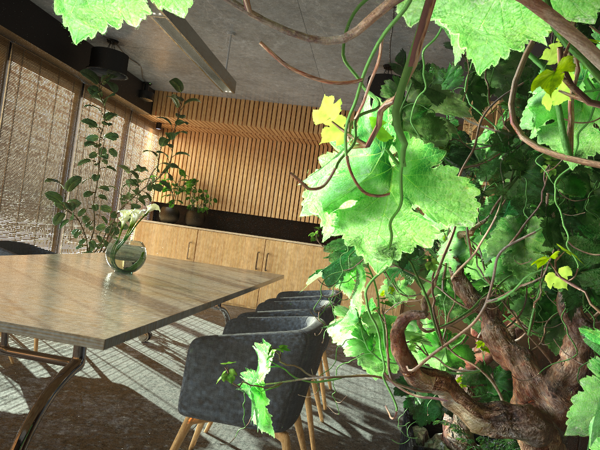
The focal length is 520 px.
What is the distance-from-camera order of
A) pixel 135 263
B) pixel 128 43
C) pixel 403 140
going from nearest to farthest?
pixel 403 140, pixel 135 263, pixel 128 43

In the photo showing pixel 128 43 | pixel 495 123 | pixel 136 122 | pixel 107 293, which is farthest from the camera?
pixel 136 122

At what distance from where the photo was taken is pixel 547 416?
2.60 feet

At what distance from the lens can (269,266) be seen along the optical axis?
9.02 metres

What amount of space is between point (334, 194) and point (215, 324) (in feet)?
23.4

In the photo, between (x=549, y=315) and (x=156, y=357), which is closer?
(x=549, y=315)

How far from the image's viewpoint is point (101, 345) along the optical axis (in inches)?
72.0

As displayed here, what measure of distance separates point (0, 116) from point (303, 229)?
5.41 metres

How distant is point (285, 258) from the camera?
8994 millimetres

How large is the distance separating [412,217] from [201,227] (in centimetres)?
963

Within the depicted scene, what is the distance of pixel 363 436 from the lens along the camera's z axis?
3786 mm

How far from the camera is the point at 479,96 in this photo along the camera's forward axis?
3.17ft

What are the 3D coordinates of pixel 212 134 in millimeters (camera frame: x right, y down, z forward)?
(-1665, -1721, 9878)

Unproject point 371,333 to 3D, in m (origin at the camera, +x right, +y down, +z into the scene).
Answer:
(0.13, 0.19, 0.92)

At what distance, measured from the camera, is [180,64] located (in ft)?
23.5

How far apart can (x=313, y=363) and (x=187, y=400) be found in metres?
0.65

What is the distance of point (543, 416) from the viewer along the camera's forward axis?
0.79 m

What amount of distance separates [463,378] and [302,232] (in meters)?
8.63

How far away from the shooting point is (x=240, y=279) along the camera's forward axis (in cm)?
455

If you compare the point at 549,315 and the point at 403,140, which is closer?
the point at 403,140

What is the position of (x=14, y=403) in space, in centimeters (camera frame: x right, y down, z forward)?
(-192, 120, 350)

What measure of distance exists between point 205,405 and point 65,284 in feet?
3.59

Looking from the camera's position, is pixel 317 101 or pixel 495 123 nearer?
pixel 495 123
